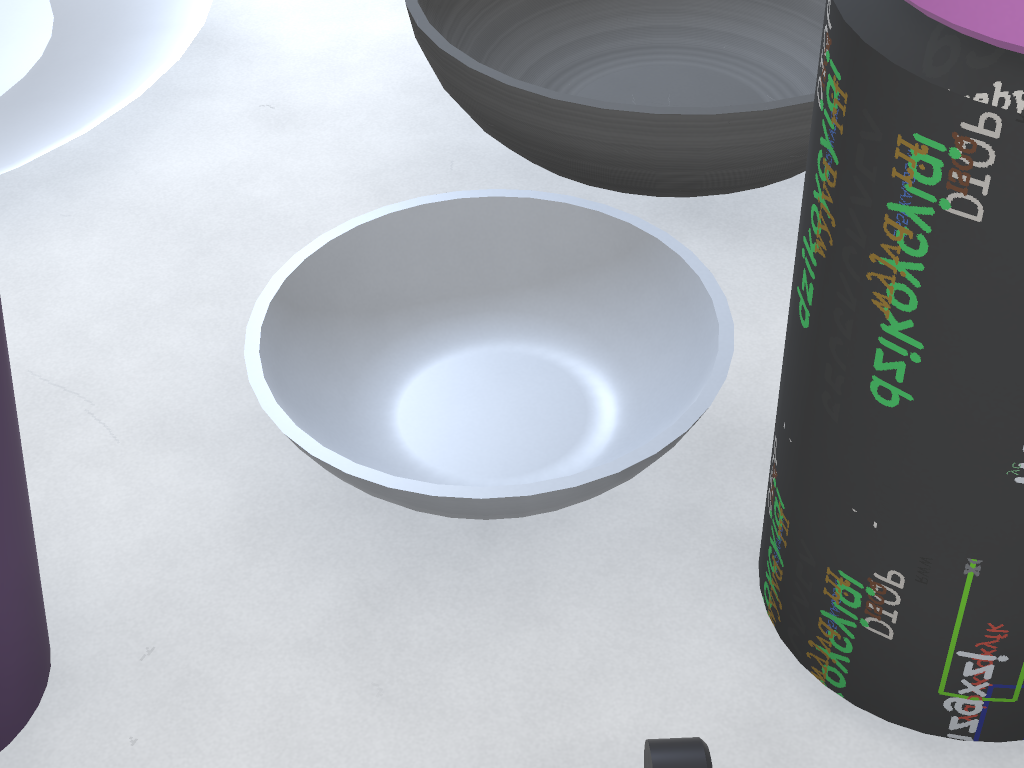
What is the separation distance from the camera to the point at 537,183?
15.75 inches

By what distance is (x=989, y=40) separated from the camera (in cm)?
18.7

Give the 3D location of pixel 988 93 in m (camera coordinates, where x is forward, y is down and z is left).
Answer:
(0.188, -0.035, -0.058)

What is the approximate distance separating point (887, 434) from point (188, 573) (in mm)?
142

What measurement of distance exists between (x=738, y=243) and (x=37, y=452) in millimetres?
171

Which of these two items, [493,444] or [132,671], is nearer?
[132,671]

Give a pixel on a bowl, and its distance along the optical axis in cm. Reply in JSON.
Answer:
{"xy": [636, 72], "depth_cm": 43.4}

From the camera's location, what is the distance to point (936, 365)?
0.703 ft

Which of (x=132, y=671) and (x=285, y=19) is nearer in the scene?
(x=132, y=671)

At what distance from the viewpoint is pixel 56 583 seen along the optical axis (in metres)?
0.299

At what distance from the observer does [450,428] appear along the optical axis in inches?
12.76

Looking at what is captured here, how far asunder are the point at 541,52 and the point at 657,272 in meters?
0.123

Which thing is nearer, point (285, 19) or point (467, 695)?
point (467, 695)

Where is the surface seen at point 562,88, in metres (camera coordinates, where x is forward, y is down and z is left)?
(0.427, -0.081, -0.014)

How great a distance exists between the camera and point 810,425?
9.59 inches

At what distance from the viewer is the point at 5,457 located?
241mm

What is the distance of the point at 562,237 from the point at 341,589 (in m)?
0.098

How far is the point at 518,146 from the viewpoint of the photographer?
0.370m
